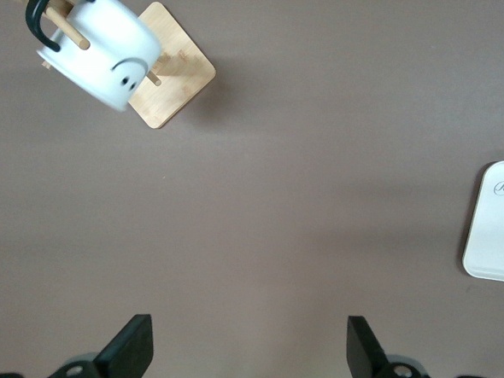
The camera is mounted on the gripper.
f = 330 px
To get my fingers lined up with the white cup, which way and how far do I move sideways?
Left by 5.9 in
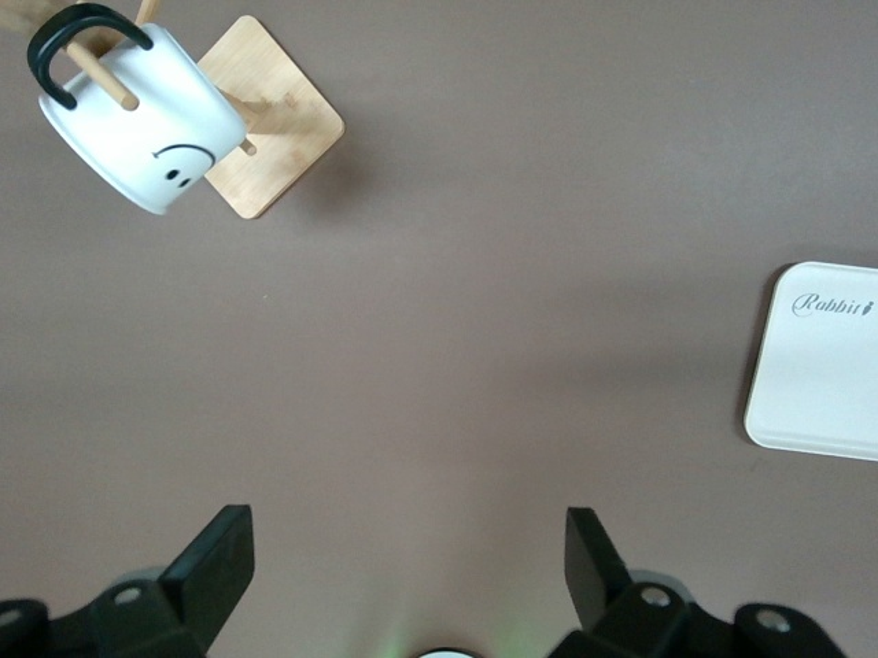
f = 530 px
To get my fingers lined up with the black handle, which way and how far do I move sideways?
Left by 8.2 in
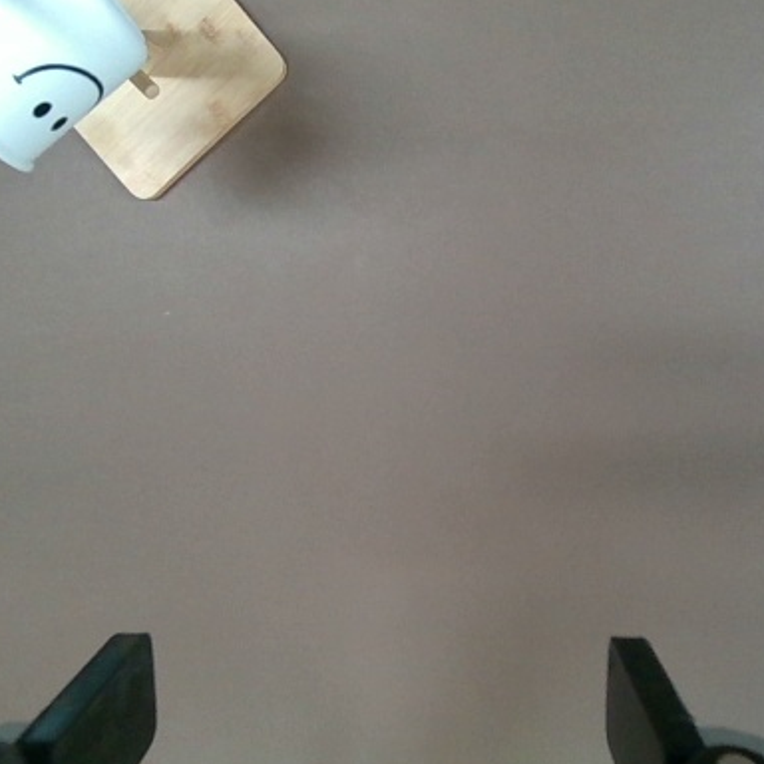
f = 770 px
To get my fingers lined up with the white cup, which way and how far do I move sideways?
Left by 6.6 in
